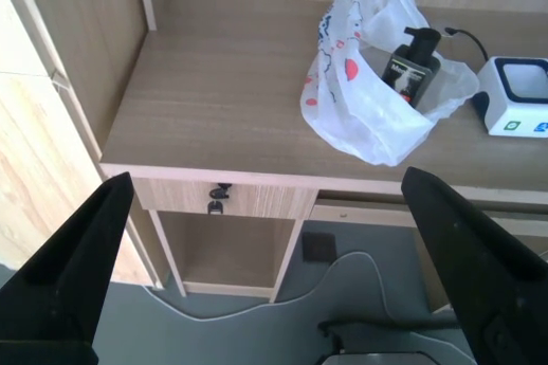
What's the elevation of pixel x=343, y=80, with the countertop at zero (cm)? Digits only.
8
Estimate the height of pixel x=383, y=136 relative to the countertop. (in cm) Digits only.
6
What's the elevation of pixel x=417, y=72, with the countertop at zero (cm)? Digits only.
9
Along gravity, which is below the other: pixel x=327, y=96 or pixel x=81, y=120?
pixel x=81, y=120
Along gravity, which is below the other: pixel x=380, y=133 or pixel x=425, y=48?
pixel x=380, y=133
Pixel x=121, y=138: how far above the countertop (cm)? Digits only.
0
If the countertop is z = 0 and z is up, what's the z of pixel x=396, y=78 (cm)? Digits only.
7
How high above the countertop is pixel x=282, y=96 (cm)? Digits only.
0
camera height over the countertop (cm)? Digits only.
37
